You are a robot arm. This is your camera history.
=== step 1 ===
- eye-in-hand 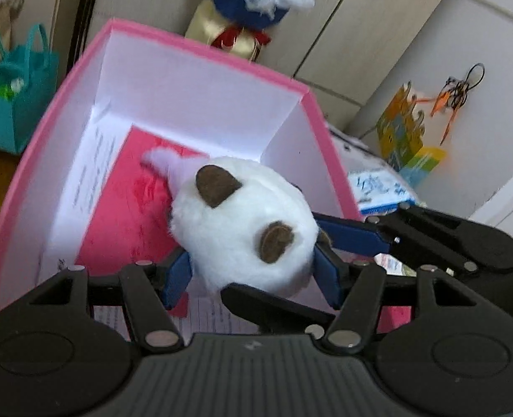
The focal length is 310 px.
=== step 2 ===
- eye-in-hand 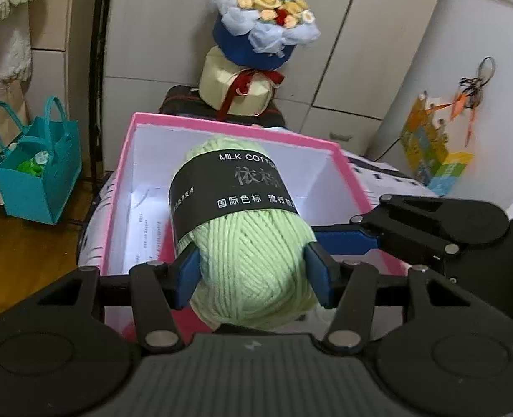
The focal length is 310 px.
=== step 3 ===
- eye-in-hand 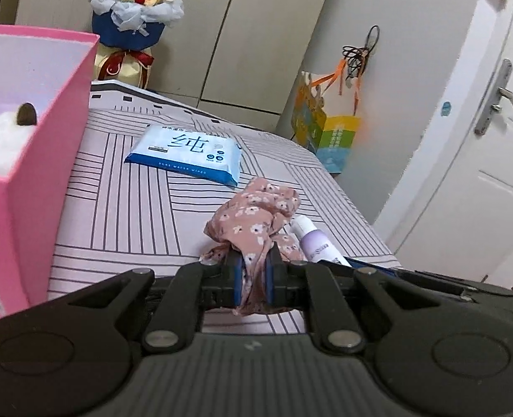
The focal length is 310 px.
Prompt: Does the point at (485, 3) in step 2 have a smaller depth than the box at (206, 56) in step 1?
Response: no

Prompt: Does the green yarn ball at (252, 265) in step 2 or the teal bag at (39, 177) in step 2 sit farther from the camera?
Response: the teal bag

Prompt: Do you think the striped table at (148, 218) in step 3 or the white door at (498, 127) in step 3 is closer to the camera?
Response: the striped table

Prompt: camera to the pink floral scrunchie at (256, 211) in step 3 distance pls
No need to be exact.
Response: 15 centimetres

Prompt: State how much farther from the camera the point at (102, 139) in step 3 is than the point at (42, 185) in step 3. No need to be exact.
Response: 20 centimetres

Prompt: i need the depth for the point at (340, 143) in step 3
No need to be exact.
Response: 81 centimetres

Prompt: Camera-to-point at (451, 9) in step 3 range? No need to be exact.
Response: 51 centimetres

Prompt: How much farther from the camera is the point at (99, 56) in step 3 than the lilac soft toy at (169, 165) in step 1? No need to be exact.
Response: 42 centimetres

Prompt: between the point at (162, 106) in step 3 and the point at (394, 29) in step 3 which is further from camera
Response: the point at (394, 29) in step 3

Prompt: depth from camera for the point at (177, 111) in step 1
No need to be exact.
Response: 30 centimetres

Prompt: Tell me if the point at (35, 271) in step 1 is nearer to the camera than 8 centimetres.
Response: no

